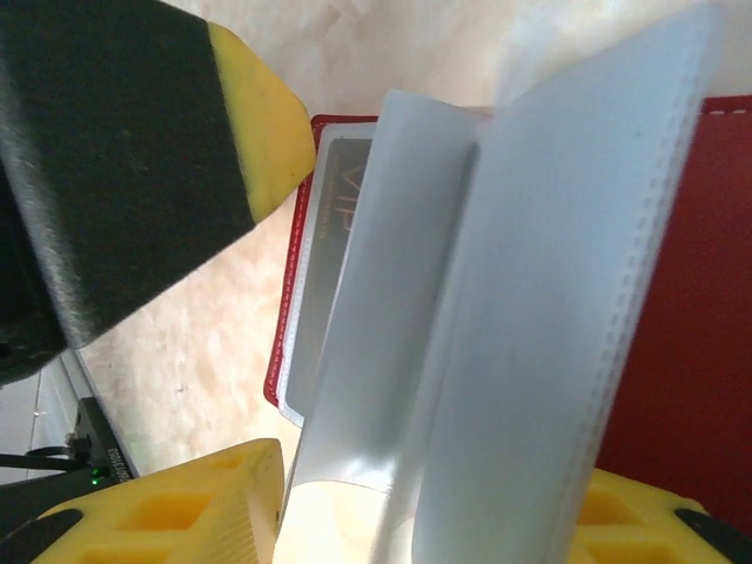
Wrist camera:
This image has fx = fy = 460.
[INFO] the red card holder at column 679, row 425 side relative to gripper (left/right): right
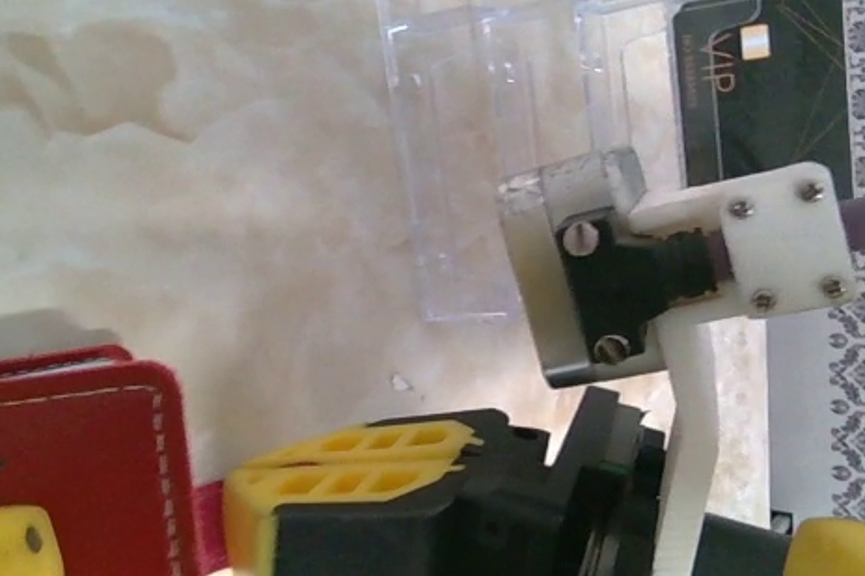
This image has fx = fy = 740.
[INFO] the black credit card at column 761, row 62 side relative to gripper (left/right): right
